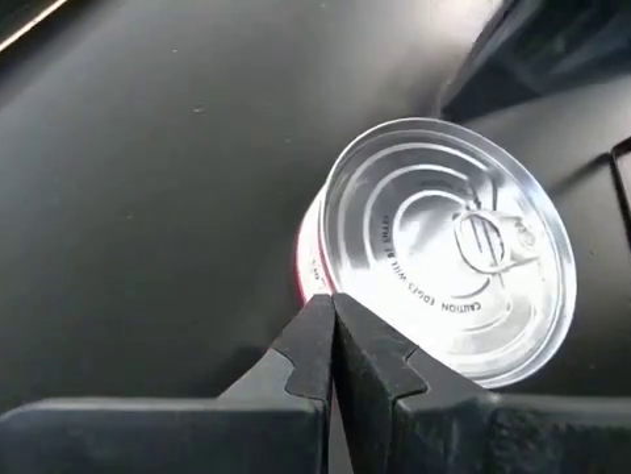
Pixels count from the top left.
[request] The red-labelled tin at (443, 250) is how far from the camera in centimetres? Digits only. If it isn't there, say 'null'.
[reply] 12.3
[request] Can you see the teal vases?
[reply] No.
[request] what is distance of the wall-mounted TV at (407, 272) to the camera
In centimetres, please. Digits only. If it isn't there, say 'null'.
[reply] null
